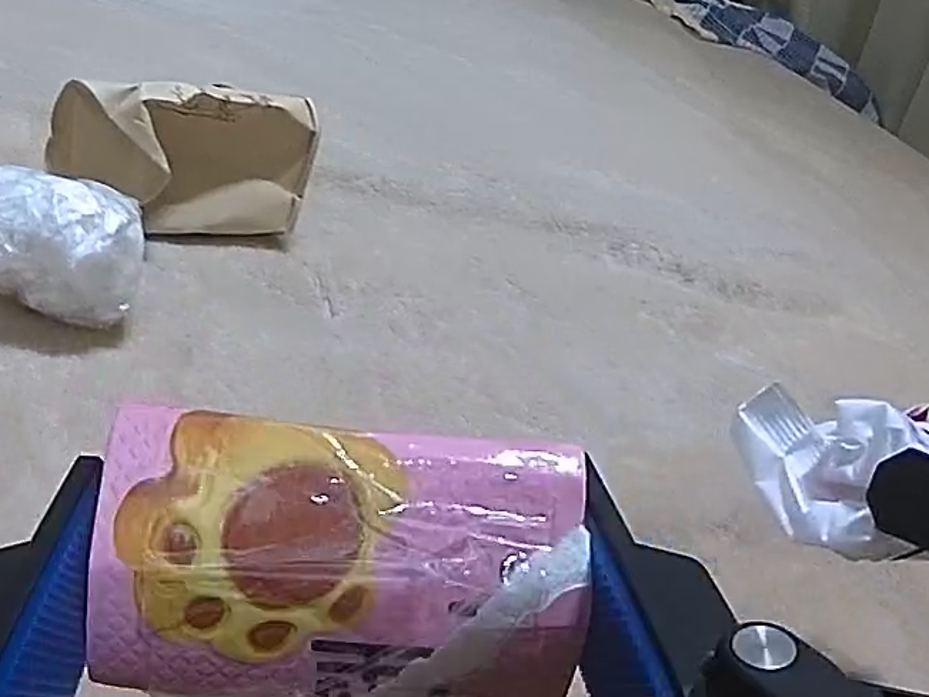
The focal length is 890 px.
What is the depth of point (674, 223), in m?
0.467
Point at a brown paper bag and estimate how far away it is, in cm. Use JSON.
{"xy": [210, 160], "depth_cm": 31.7}
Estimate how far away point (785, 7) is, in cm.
188.1
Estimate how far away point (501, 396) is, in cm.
30.3
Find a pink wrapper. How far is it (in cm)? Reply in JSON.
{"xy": [281, 566], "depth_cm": 9.8}
